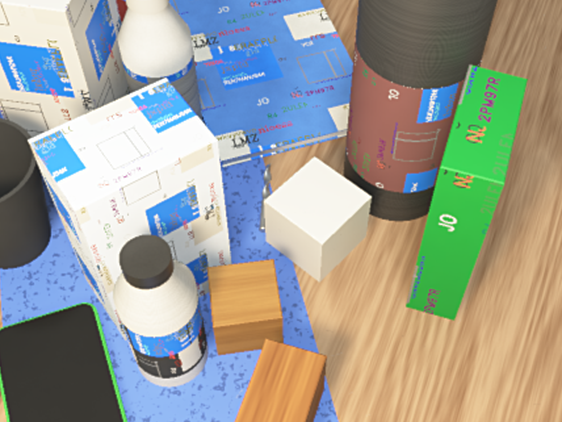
### The spot at pixel <321, 103> vs the box @ <466, 189>: how much deeper into the scene is the first (millimeters)?
About 238 millimetres

### How far into the scene is the spot at pixel <326, 226>, counting from the camera (millimeters)?
About 582 millimetres

### Is the bottle @ <160, 312> out past 300 millimetres from the camera? Write 1 for yes and 0 for no.
1

### The spot at pixel <449, 147> and the spot at pixel <323, 270>: how much farther off is the second one (millimeters)?
About 138 millimetres

### what is distance of the spot at pixel <40, 122> to the camera
(in millimeters)
About 625 millimetres

### What's the spatial distance between the box @ <466, 189> and the bottle @ <160, 312> (millimeters)?
About 197 millimetres

